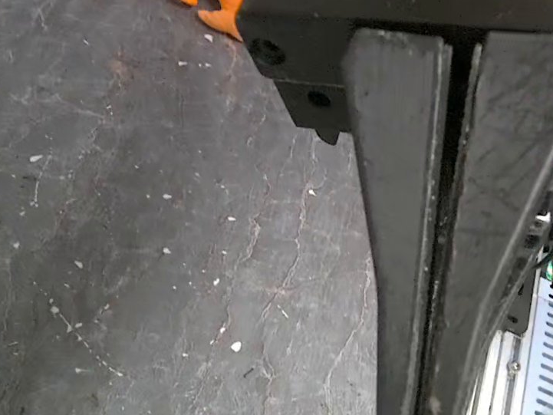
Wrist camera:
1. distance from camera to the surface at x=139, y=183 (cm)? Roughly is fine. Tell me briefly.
In this image, the depth of the surface at x=139, y=183 is roughly 50 centimetres.
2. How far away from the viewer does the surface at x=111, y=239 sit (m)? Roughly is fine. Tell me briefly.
From the lens, the surface at x=111, y=239 is about 0.47 metres away.
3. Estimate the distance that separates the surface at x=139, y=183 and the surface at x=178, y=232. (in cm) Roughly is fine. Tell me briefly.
The real-world distance between the surface at x=139, y=183 and the surface at x=178, y=232 is approximately 6 centimetres.
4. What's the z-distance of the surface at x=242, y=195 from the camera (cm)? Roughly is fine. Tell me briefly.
The depth of the surface at x=242, y=195 is 50 centimetres.
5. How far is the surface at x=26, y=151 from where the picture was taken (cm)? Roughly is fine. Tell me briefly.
The range from the camera to the surface at x=26, y=151 is 50 centimetres.
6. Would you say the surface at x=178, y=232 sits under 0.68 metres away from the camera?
Yep.
